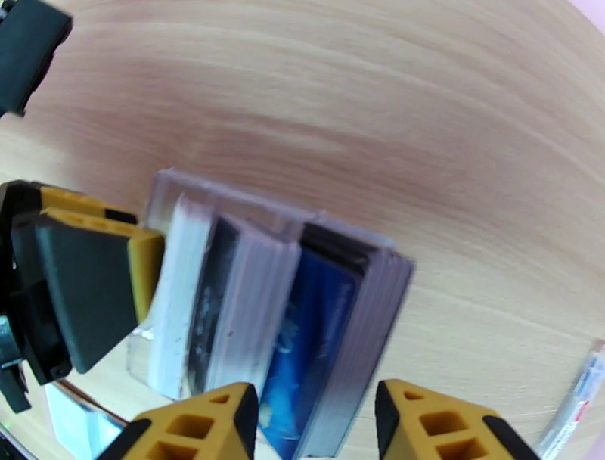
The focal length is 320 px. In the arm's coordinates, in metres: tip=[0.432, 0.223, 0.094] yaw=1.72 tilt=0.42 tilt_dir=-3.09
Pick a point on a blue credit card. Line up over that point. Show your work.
Blue credit card: pixel (324, 290)
Where the gripper would land: (318, 386)
Offset right in the picture ≈ 0.003 m
Offset up in the picture ≈ 0.032 m
Picture right, in the arm's axes = (cos(yaw), sin(yaw)) = (cos(1.72), sin(1.72)) = (-0.149, 0.989)
Picture up, in the arm's axes = (-sin(yaw), cos(yaw)) = (-0.989, -0.149)
Move = offset right × picture right + offset up × picture up = 0.003 × (-0.149, 0.989) + 0.032 × (-0.989, -0.149) = (-0.032, -0.002) m
Target = tip + move = (0.432, 0.223) + (-0.032, -0.002) = (0.400, 0.221) m
Distance to move = √((-0.032)² + (-0.002)²) = 0.032 m
Already lined up (within 0.02 m)? 0.032 ≥ 0.02, so no
